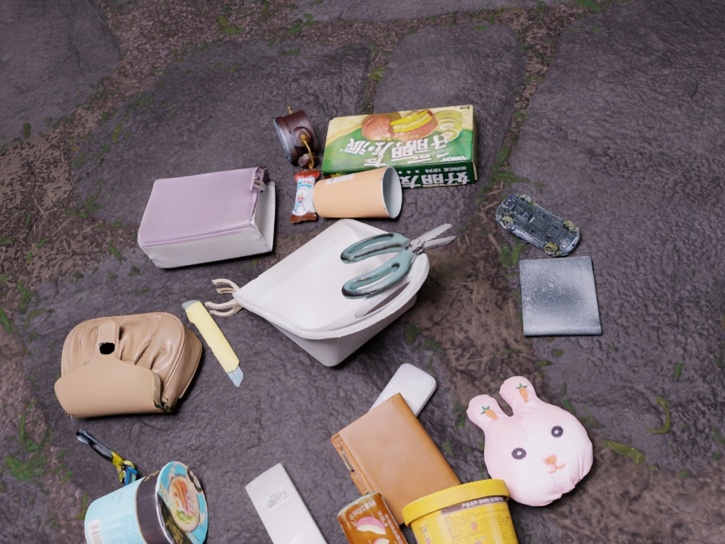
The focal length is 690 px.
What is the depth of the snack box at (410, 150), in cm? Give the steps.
Edges: (322, 156), (476, 144)
Real size ≈ 24.5 cm
Size in pixels = sqrt((476 - 322)^2 + (156 - 144)^2) = 154 px
Depth = focal length * real size / size in pixels = 690 * 24.5 / 154 = 109.8 cm
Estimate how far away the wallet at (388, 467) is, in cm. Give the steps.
Edges: (339, 430), (402, 523)
Real size ≈ 13.5 cm
Size in pixels = sqrt((402 - 339)^2 + (523 - 430)^2) = 112 px
Depth = focal length * real size / size in pixels = 690 * 13.5 / 112 = 83.2 cm
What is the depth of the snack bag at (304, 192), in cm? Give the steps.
Edges: (306, 169), (303, 222)
Real size ≈ 8.5 cm
Size in pixels = sqrt((306 - 303)^2 + (222 - 169)^2) = 53 px
Depth = focal length * real size / size in pixels = 690 * 8.5 / 53 = 110.7 cm
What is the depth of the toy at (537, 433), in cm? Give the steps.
Edges: (503, 381), (565, 493)
Real size ≈ 15.1 cm
Size in pixels = sqrt((565 - 503)^2 + (493 - 381)^2) = 128 px
Depth = focal length * real size / size in pixels = 690 * 15.1 / 128 = 81.4 cm
